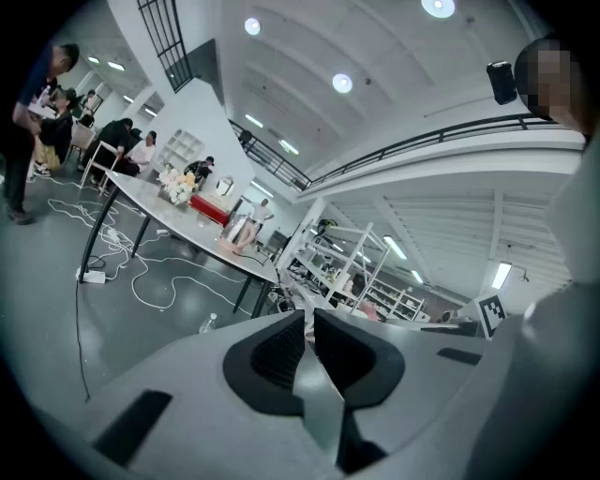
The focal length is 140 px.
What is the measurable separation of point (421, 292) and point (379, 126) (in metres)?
6.428

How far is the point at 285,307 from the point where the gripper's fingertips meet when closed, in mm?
2012

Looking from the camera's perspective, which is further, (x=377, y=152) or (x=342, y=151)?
(x=342, y=151)

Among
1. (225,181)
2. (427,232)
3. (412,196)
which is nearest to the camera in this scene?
(412,196)

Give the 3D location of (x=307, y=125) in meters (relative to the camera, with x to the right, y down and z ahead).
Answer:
(0.111, -5.395, 5.638)

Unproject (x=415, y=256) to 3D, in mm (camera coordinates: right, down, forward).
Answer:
(3166, 489, 3434)

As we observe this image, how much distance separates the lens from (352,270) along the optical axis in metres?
7.821

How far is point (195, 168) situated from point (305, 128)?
5383mm

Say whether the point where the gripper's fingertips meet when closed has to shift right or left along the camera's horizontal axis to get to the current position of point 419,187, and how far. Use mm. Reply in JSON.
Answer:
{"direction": "right", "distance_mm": 1531}

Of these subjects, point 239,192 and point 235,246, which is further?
point 239,192

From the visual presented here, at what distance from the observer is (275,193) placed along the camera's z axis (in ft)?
20.067

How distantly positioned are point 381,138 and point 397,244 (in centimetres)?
316.6

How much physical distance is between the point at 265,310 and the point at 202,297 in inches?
31.95

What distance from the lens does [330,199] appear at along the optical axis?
349.8cm

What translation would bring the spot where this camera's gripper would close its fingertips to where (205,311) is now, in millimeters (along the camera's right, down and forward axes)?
(-904, 605, 944)

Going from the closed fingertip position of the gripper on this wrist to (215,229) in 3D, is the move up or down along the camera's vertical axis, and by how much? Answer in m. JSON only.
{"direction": "up", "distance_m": 0.126}

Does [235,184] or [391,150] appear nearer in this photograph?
[391,150]

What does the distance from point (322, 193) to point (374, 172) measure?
64.59 inches

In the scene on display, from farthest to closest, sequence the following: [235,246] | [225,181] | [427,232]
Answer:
[225,181] > [427,232] > [235,246]

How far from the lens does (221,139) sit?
321.0 centimetres

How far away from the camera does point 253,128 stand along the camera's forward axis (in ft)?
20.970

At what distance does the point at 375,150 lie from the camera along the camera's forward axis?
3.777 meters

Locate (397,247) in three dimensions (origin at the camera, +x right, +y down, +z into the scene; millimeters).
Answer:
(2381, 198, 3246)

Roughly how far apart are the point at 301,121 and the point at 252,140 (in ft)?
8.117

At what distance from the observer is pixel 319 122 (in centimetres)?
521.7

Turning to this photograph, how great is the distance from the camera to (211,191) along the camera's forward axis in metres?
3.391

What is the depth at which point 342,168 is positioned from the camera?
161.18 inches
